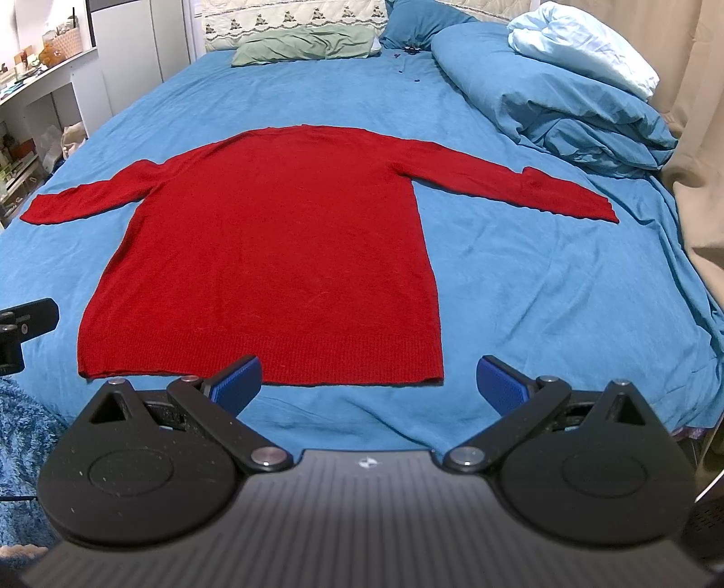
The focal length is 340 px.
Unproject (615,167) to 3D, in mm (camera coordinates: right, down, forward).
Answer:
(529, -253, 547)

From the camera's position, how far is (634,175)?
1.831ft

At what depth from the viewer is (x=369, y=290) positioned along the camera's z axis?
0.361m

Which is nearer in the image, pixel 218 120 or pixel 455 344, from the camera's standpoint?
pixel 455 344

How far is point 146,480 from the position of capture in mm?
43

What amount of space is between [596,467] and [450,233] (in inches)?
16.35

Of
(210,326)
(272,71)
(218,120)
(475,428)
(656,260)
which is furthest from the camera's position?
(272,71)

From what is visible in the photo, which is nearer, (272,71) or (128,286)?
(128,286)

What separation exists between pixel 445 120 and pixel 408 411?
68.6 cm

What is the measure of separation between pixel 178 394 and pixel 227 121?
2.883ft

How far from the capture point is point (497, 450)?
0.193ft

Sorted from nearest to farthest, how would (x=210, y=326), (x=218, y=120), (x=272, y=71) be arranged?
1. (x=210, y=326)
2. (x=218, y=120)
3. (x=272, y=71)

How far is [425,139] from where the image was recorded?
64.4cm

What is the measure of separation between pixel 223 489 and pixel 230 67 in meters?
1.644

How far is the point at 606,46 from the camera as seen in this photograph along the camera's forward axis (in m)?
0.412

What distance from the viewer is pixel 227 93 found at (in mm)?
917

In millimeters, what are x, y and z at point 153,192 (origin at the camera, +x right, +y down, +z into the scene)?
(-394, -167, 500)

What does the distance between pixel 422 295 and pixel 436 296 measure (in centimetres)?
1.5

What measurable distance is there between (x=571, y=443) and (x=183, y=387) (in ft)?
0.323

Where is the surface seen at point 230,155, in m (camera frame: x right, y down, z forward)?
(-0.279, -0.257, 0.592)

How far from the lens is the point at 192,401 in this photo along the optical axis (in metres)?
0.075

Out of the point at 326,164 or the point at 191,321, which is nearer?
the point at 191,321

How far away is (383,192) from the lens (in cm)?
49.5
